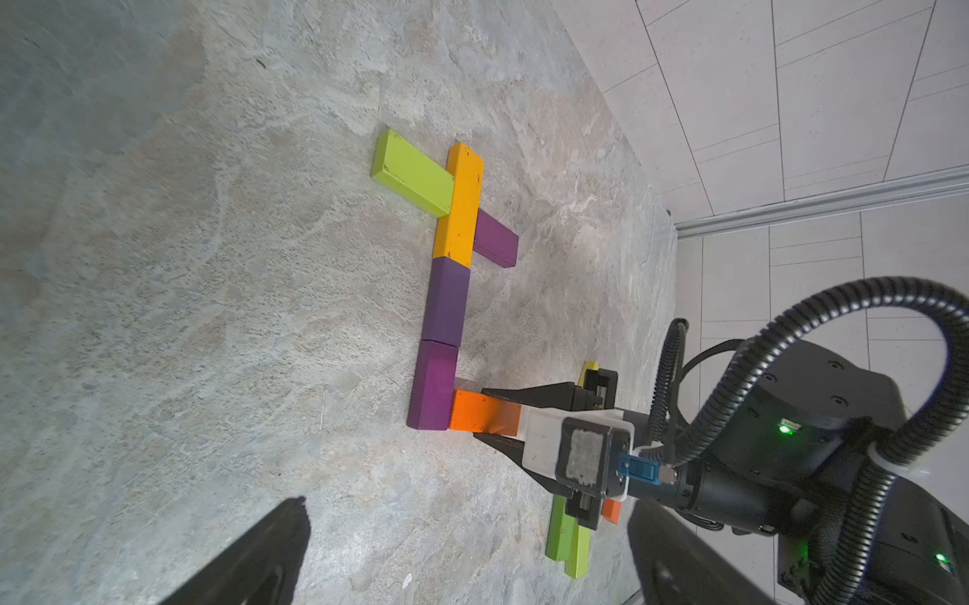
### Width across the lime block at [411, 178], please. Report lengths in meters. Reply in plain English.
roughly 0.03 meters

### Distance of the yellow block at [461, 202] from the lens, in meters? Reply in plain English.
The camera is 0.26 meters from the yellow block at [461, 202].

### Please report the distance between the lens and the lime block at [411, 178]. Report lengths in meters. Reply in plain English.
Roughly 0.23 meters from the viewpoint.

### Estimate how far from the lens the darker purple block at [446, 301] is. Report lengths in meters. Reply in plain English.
It's about 0.25 meters away.

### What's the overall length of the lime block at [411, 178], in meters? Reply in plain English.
0.06 meters end to end.

